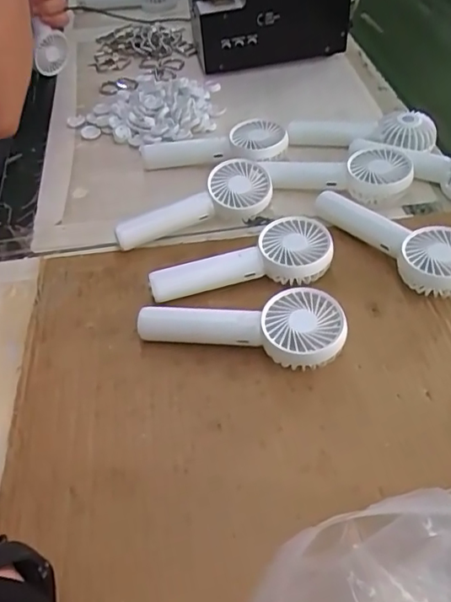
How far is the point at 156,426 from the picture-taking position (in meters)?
0.355

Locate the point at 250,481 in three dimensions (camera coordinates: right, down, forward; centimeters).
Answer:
(1.5, 10.8, 33.0)

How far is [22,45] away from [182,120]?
0.784 ft

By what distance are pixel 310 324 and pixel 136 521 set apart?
0.541 feet

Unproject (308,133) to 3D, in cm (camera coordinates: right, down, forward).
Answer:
(8.4, -17.1, 54.4)

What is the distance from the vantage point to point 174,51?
28.07 inches

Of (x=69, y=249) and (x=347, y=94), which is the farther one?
(x=347, y=94)

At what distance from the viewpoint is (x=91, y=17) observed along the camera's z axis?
0.811m

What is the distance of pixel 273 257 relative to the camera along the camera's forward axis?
41.5cm

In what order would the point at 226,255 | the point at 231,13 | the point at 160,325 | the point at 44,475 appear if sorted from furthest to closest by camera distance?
1. the point at 231,13
2. the point at 226,255
3. the point at 160,325
4. the point at 44,475

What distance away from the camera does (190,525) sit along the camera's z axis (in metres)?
0.318

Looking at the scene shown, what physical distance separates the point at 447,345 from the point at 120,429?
234mm

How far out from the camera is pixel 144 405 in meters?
0.365

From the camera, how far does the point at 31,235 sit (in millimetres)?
484

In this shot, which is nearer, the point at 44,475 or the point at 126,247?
the point at 44,475

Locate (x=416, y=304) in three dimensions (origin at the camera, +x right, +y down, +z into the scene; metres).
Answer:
(0.145, 0.003, 0.415)

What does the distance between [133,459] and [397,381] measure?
0.182 meters

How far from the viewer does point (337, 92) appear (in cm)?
64.8

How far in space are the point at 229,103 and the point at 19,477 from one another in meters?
0.460

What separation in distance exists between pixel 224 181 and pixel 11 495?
296mm

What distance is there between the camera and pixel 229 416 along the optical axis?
0.357 m

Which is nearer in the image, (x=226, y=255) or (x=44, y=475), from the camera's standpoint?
(x=44, y=475)

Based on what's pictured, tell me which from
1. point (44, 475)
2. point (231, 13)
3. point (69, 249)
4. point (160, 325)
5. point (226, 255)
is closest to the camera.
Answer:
point (44, 475)
